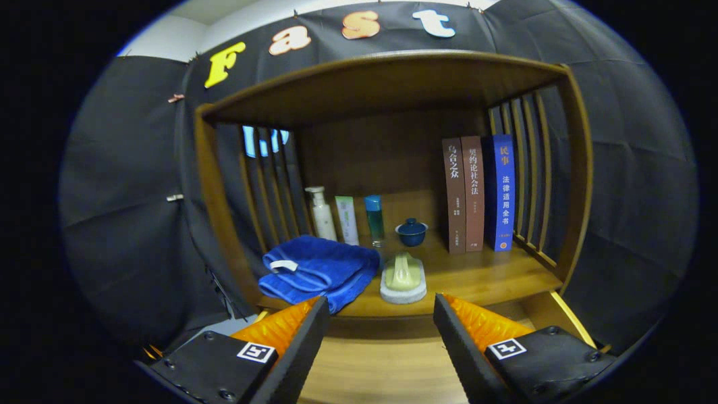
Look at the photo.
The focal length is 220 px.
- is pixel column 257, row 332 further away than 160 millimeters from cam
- No
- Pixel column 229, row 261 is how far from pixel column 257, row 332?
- Around 284 millimeters
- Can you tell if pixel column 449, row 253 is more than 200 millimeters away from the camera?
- Yes
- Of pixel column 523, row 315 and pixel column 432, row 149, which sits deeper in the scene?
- Pixel column 432, row 149
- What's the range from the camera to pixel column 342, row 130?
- Around 589 millimeters
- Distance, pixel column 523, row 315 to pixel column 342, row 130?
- Around 680 millimeters
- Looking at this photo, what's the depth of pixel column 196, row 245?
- Around 1055 millimeters
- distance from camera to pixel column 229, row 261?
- Around 313 millimeters
